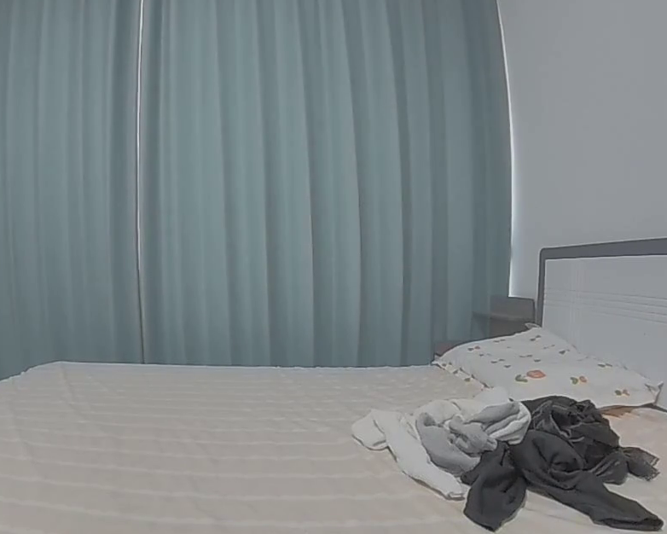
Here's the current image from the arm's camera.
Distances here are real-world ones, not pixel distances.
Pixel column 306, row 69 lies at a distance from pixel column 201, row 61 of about 0.48 m.
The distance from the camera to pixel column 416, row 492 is 0.64 m.
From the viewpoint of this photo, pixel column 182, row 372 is 1.50 m away.
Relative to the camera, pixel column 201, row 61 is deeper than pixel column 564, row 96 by 0.37 m.
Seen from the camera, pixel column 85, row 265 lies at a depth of 1.88 m.
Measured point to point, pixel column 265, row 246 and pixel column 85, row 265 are 0.86 m apart.
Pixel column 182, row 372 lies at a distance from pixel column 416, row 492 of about 1.09 m.
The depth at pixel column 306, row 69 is 1.99 m.
